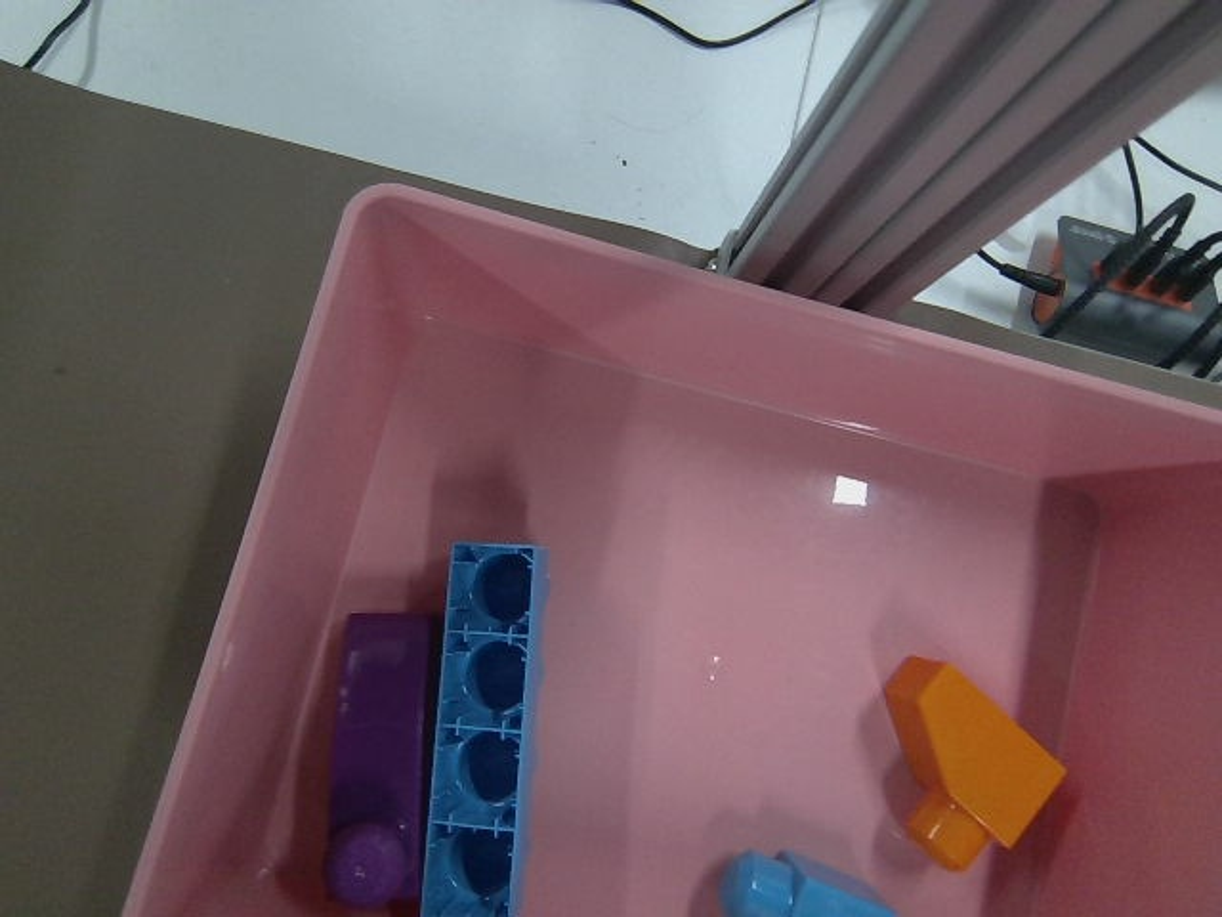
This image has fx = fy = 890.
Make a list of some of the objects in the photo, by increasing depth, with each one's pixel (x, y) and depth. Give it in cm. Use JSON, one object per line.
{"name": "purple toy block", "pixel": [375, 849], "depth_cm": 28.3}
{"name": "blue toy block", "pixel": [476, 845], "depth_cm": 30.6}
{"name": "orange toy block", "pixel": [984, 778], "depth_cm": 33.0}
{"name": "pink plastic bin", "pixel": [749, 505], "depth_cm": 36.7}

